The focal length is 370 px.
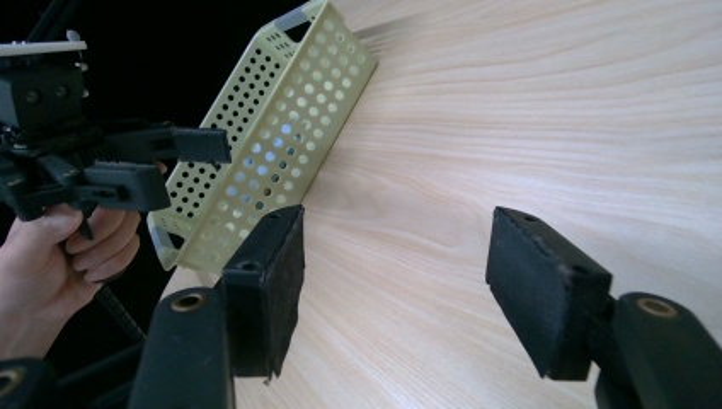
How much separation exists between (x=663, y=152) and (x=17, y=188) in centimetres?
30.7

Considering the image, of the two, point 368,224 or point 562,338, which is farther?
point 368,224

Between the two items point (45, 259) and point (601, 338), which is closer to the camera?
point (601, 338)

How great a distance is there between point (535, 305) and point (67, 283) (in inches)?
12.34

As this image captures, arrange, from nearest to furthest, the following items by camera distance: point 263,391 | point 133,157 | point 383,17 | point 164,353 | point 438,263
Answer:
point 164,353 → point 438,263 → point 133,157 → point 263,391 → point 383,17

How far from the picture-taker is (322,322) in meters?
0.275

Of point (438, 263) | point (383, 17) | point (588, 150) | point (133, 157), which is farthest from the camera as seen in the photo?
point (383, 17)

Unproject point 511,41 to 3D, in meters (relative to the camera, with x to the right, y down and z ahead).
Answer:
(0.107, -0.115, 0.261)

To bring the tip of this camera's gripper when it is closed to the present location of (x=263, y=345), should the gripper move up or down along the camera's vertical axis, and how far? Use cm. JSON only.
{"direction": "down", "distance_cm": 2.1}

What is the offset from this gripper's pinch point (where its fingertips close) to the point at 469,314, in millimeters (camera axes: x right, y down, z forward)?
(49, 52, 83)

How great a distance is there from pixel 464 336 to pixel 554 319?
5.10 inches

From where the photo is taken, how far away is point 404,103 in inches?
12.73

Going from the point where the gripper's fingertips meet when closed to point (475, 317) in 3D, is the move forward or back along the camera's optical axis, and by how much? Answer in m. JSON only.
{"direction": "forward", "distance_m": 0.080}

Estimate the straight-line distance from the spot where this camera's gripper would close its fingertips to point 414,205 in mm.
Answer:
151

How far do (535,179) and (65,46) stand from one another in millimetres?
292

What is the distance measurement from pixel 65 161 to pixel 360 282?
0.193m

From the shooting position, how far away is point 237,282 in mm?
69

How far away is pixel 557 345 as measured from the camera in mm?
71

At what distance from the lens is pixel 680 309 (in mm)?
64

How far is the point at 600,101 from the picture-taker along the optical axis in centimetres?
19.4

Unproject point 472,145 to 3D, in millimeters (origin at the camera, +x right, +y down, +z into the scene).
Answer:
(74, -39, 246)

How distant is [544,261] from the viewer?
0.247 feet

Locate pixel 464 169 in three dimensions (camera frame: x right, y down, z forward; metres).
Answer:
(0.068, -0.023, 0.242)

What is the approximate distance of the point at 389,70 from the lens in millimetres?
366

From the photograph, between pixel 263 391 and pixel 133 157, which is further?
pixel 263 391

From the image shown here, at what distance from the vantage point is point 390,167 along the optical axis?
0.297 metres

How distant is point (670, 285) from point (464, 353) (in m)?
0.093
